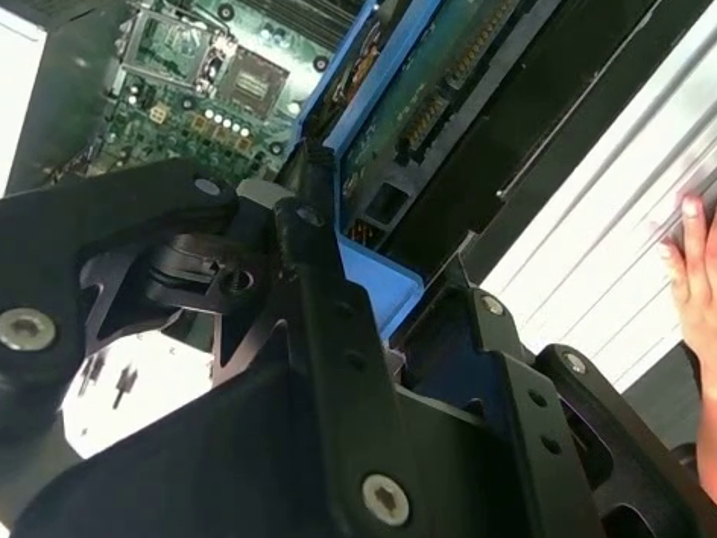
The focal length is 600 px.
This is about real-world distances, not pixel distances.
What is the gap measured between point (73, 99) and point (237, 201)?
316 millimetres

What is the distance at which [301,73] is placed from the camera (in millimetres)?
431

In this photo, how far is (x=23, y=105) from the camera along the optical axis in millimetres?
302

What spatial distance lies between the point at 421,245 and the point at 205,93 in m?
0.349

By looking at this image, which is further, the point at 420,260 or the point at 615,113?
the point at 615,113

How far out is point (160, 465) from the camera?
0.067 meters

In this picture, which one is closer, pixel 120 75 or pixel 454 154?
pixel 454 154

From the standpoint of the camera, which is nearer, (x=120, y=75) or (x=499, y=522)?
(x=499, y=522)

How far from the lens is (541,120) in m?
0.120

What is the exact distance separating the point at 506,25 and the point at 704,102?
42.0 cm

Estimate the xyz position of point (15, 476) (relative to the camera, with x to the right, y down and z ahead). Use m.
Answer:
(-0.037, 0.022, 0.064)

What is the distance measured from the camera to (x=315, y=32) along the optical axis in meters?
0.408

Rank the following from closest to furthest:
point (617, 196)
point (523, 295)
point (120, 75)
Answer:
point (120, 75)
point (617, 196)
point (523, 295)

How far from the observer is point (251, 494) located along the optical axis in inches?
2.72

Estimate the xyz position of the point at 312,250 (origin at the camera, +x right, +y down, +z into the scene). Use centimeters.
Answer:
(-0.8, -0.3, 10.8)

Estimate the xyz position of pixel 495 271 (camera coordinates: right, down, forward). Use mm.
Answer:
(122, 2, 544)

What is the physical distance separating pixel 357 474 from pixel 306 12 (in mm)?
388

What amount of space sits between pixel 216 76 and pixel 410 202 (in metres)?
0.345

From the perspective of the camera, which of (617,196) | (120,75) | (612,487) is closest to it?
(612,487)

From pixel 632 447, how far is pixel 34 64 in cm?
30.9

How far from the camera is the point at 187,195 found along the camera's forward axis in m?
0.105

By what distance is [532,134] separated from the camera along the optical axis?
4.78 inches

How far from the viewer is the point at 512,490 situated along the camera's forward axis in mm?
83
